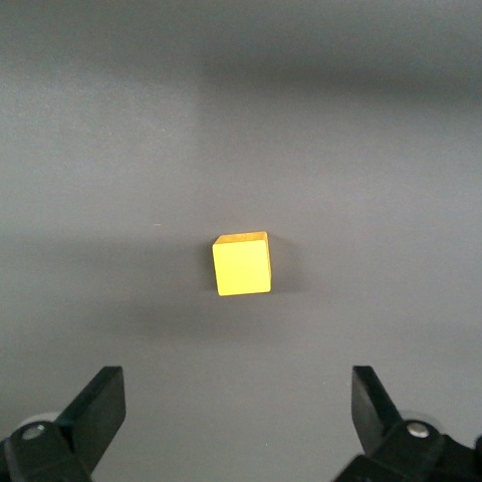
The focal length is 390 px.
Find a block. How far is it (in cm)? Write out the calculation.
Position in the image: (240, 255)
Opposite edges: (215, 266), (269, 261)
Size in pixels = sqrt((269 - 215)^2 + (266 - 261)^2) = 54 px
True size: about 5.0 cm
Distance from the camera = focal length * true size / size in pixels = 390 * 5.0 / 54 = 36.1 cm
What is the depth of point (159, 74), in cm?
38.1
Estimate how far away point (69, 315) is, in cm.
43.0
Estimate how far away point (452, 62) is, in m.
0.37
